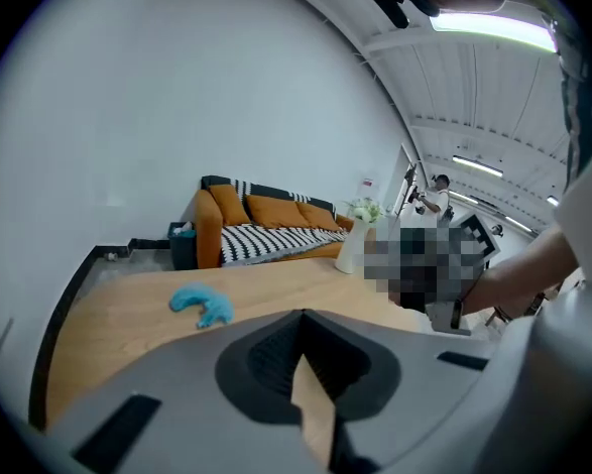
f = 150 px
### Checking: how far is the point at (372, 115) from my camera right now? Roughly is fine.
Maybe 68 inches.

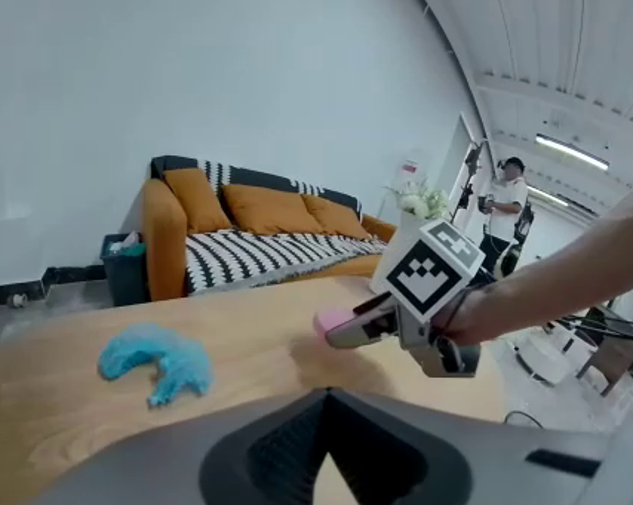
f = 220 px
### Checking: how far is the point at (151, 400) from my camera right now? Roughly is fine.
Maybe 7 inches.

